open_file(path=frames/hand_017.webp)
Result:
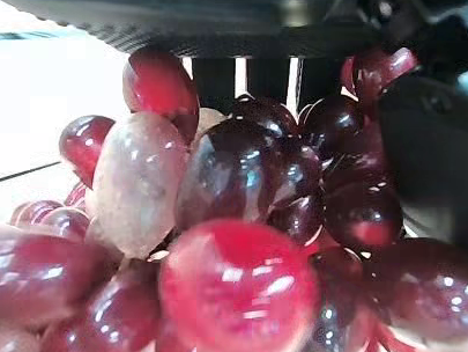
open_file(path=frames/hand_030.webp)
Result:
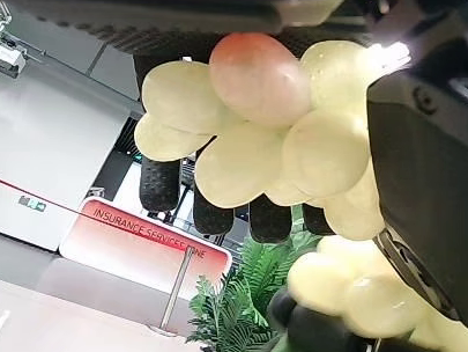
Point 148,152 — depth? 10.1 cm.
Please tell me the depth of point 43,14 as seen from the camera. 6.1 cm.
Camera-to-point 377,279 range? 11.0 cm.
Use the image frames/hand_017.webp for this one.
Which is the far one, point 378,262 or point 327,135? Point 327,135.
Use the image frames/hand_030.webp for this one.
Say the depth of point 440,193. 6.6 cm.
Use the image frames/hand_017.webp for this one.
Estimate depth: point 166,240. 7.3 cm.
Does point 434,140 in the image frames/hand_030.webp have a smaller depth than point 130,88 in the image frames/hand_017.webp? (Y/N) Y.
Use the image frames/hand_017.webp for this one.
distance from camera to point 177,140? 7.5 cm.
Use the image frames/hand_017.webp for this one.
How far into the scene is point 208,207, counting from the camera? 6.7 cm.
